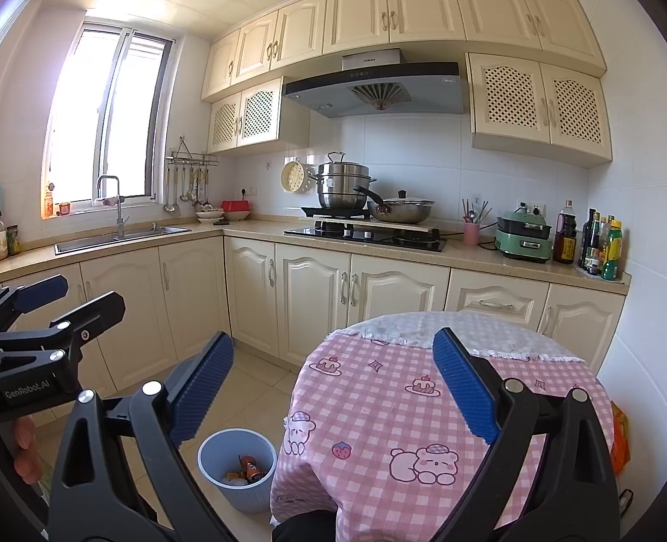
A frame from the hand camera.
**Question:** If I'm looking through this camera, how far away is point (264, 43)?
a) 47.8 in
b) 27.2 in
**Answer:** a

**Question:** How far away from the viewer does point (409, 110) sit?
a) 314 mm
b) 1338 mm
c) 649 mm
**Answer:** b

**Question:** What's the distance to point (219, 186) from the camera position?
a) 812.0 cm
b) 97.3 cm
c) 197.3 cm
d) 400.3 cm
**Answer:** c

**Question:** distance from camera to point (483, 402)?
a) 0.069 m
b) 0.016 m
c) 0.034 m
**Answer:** a

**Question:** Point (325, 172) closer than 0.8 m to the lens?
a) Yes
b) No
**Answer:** b

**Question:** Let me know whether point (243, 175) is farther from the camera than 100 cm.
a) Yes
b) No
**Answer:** a

